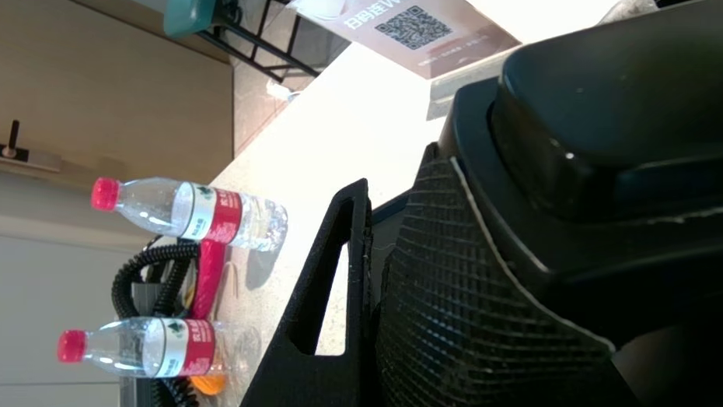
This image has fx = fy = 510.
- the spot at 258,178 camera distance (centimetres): 70
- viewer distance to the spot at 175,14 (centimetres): 207
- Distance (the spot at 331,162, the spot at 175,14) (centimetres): 180
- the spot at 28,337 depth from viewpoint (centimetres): 165
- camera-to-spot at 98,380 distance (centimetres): 171
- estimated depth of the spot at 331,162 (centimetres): 58
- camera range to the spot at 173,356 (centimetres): 54
